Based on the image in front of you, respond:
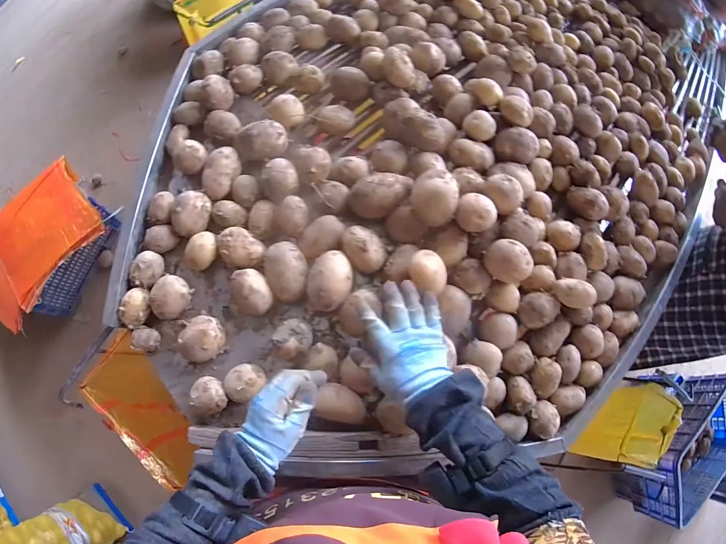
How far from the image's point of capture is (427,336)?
0.44 m

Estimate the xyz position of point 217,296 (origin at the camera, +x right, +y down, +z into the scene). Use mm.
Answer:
(-229, 39, 549)

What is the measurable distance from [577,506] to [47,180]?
1.71 metres

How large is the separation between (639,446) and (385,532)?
788 mm

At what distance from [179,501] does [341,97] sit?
0.64m

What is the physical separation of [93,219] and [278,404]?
3.647 ft

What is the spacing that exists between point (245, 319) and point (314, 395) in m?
0.21

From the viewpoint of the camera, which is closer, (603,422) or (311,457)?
(311,457)

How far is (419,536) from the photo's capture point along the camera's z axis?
9.19 inches

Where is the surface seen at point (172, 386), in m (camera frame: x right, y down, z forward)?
(-0.298, 0.182, 0.505)

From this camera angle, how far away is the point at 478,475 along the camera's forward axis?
340 millimetres

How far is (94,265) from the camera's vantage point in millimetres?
1236

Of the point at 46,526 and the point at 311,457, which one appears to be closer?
the point at 311,457

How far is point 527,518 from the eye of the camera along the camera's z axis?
276 millimetres

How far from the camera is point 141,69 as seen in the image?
63.32 inches

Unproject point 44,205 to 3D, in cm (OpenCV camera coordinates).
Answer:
(-115.7, -25.9, 96.1)

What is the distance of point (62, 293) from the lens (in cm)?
109.5

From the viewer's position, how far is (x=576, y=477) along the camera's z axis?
1.29 metres

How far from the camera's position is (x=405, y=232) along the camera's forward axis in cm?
53.4

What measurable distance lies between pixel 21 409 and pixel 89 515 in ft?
2.57
